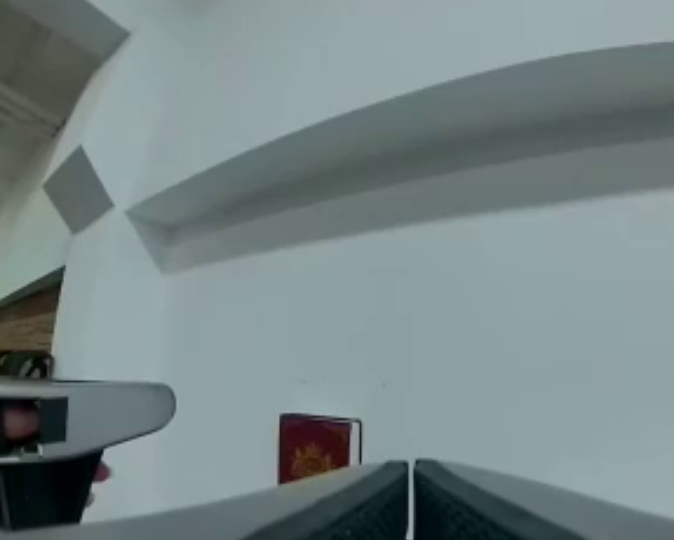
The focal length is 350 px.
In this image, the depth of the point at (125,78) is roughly 40.5 in.
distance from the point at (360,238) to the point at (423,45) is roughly 14.3 in
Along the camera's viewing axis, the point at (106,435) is 5.4 in out.
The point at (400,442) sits 21.3 in from the camera.
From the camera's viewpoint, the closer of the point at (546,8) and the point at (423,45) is the point at (546,8).
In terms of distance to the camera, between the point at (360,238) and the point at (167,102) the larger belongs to the point at (167,102).
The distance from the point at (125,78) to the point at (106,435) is 49.9 in.
